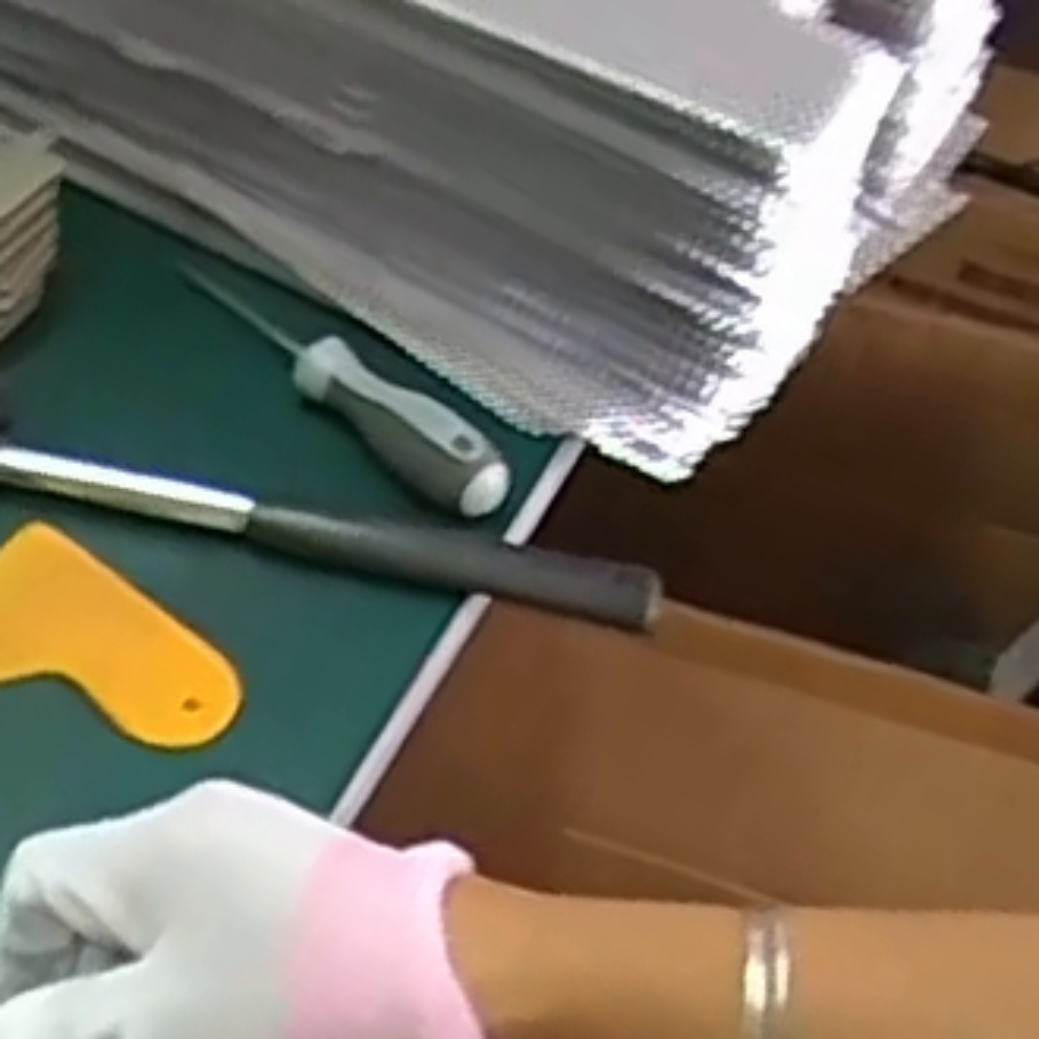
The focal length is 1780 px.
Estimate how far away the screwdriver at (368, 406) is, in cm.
61.6
